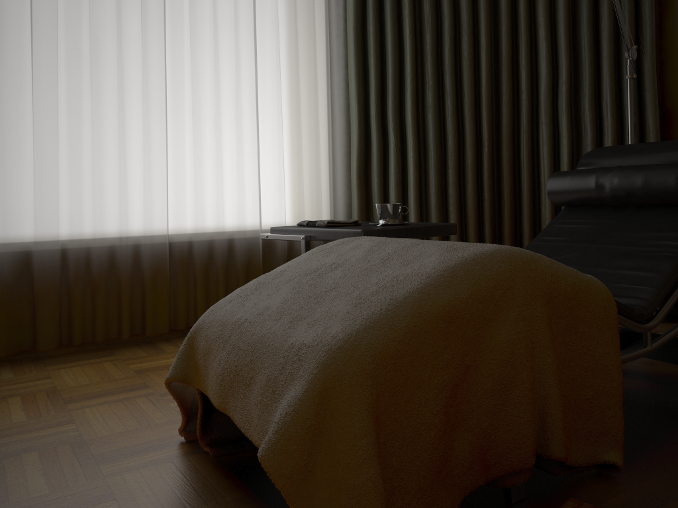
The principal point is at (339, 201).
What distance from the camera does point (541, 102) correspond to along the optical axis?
2951 mm

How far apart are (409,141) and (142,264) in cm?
144

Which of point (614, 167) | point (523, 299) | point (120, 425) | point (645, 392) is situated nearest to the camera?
point (523, 299)

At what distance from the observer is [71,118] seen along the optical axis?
244 centimetres

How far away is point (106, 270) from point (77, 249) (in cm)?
15

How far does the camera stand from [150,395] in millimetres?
1886

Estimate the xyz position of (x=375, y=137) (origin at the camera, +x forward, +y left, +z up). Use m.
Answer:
(3.07, -0.19, 0.34)

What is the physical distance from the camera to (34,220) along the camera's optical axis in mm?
2356

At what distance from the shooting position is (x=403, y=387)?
1.02m

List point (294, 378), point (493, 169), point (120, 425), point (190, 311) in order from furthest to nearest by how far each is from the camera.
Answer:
point (493, 169), point (190, 311), point (120, 425), point (294, 378)

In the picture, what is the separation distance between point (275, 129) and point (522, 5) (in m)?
1.39

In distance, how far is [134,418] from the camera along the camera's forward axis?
1.69 m

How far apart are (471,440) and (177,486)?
0.65 meters

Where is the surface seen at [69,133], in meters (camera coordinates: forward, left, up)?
(2.44, 1.12, 0.28)

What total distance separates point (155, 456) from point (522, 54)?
247cm

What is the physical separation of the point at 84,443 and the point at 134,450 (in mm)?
157

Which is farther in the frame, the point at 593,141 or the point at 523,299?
the point at 593,141

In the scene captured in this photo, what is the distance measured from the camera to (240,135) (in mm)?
2821

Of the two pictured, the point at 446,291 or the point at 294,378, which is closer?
the point at 294,378

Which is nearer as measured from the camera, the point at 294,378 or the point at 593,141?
the point at 294,378

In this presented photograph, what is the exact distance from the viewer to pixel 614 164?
2.10m

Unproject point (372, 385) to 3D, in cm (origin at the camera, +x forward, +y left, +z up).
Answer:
(98, -6, -31)

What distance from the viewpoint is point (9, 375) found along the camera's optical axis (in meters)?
2.16
